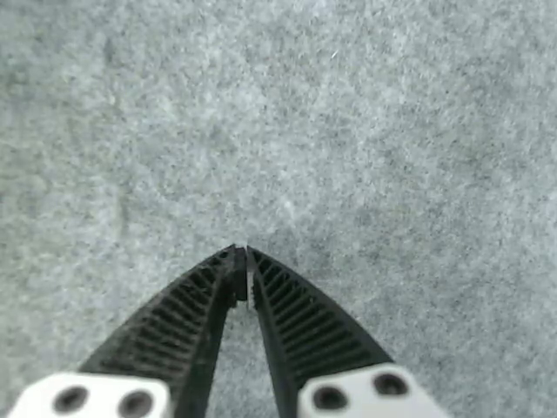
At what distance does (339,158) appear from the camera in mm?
139

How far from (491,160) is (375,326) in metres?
0.076

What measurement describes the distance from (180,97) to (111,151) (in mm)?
28

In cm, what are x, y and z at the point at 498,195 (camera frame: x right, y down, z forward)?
(8.5, -0.3, 15.0)

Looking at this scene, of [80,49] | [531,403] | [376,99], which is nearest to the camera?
[80,49]

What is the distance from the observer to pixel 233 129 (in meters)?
0.131

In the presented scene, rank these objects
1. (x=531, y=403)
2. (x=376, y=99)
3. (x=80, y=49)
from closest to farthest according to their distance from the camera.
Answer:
(x=80, y=49)
(x=376, y=99)
(x=531, y=403)

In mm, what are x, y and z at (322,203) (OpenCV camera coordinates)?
(17, 0, 139)

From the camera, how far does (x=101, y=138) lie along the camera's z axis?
12.3 centimetres

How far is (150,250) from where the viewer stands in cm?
12.8

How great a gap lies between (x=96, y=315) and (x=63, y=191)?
0.134 feet

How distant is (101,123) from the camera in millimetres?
123

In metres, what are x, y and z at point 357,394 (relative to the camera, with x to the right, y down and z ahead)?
(0.015, 0.035, 0.073)

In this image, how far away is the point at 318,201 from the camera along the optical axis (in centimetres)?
13.8

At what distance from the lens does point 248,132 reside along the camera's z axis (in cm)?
13.2

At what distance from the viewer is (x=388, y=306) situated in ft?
0.478

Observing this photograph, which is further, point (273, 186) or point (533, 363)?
point (533, 363)

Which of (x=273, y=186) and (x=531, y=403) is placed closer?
(x=273, y=186)

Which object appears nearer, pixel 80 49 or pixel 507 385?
pixel 80 49

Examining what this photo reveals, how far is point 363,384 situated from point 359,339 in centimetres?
1.6

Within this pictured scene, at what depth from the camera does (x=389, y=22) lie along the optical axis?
0.456ft

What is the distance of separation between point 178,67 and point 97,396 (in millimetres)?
95

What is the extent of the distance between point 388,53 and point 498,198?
6.9cm
